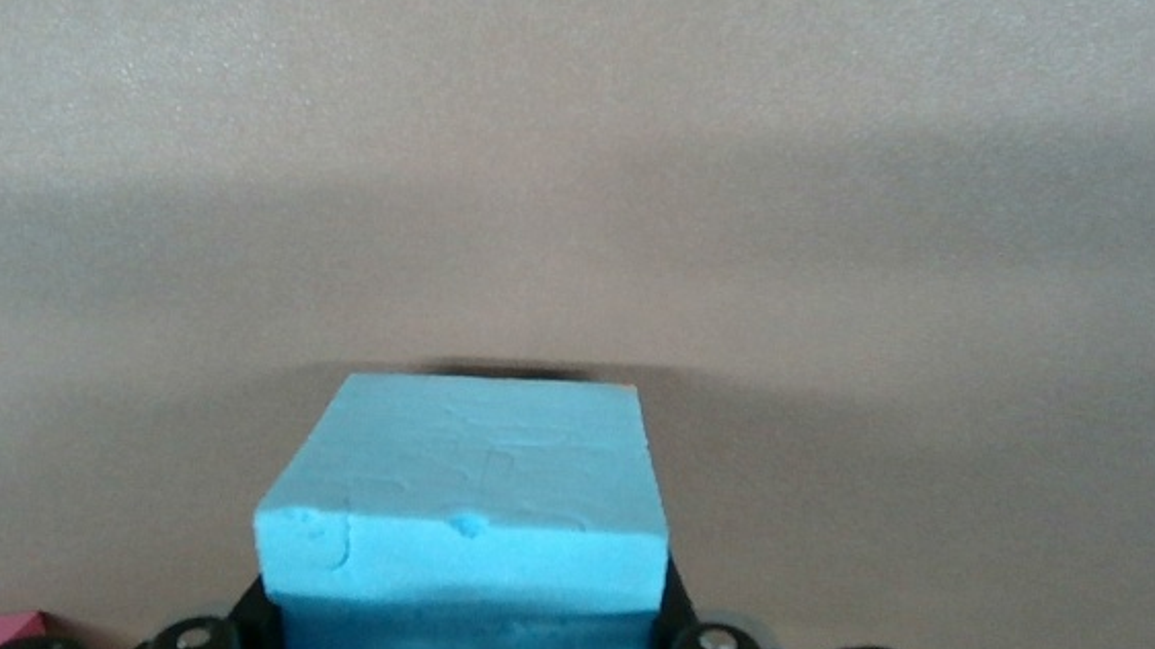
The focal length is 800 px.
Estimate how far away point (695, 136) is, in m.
0.177
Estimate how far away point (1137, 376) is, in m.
0.180
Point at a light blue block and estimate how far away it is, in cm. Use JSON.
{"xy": [465, 532], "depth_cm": 11.3}
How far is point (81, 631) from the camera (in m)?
0.216
